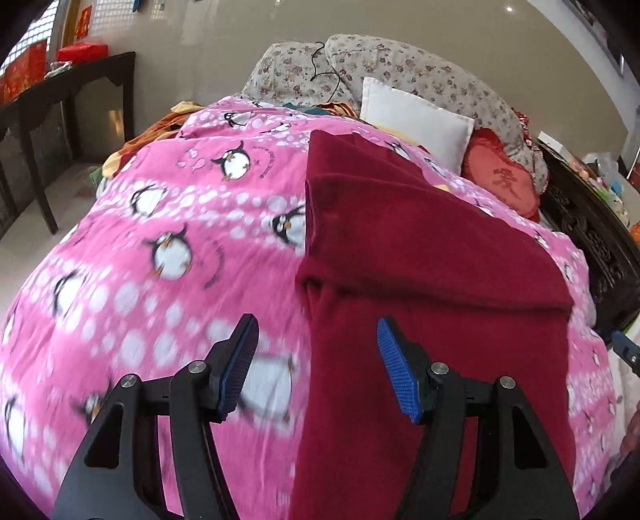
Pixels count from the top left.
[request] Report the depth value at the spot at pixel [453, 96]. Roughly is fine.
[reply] It's roughly 0.65m from the lens.
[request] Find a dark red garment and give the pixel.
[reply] [432, 256]
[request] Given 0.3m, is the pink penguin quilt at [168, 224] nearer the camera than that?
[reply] yes
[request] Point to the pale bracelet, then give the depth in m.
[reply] I can't tell, because I don't see any pale bracelet.
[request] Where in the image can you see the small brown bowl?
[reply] This photo doesn't show any small brown bowl.
